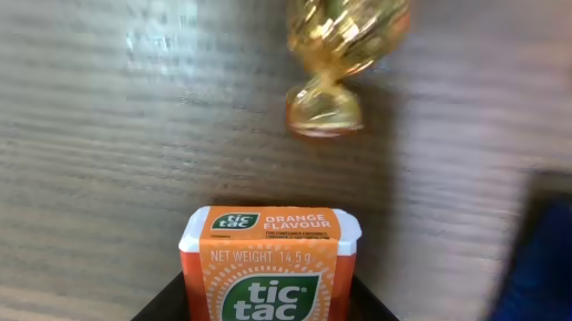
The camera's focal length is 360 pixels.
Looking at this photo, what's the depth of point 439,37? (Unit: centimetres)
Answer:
Looks like 8.4 centimetres.
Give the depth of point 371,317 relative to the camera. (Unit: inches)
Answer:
I'd say 2.8 inches.
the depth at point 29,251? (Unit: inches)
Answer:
Somewhere near 3.9 inches.
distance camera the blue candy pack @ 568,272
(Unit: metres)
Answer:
Maybe 0.088 metres.
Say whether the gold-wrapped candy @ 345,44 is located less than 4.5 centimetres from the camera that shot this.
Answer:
no
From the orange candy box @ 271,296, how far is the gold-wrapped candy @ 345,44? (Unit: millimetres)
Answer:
About 54 millimetres, straight-line.
